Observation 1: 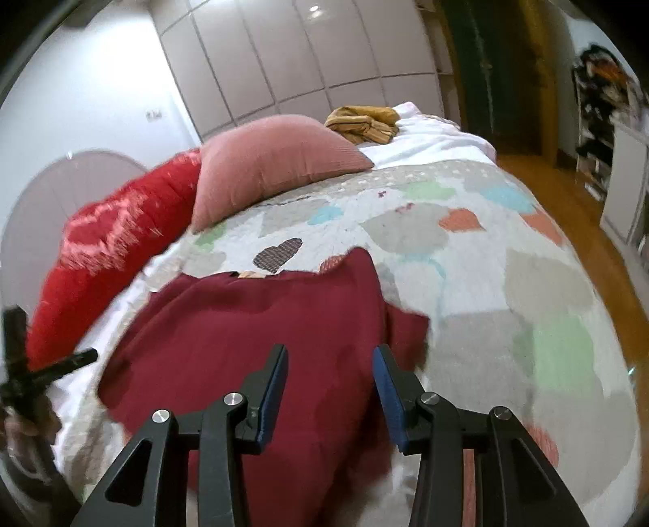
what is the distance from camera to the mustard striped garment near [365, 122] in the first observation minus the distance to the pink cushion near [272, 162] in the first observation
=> about 0.175 meters
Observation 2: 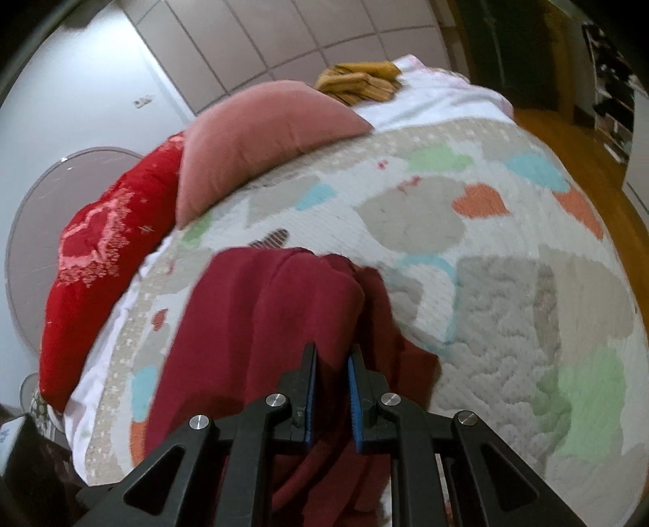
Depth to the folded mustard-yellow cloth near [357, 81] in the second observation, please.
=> about 0.492 meters
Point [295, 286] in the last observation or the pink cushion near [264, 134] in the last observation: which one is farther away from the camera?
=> the pink cushion near [264, 134] in the last observation
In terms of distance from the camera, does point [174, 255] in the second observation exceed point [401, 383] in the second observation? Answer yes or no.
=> yes
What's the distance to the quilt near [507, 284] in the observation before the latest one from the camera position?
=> about 0.205 meters
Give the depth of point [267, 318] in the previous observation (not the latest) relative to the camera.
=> about 0.240 meters
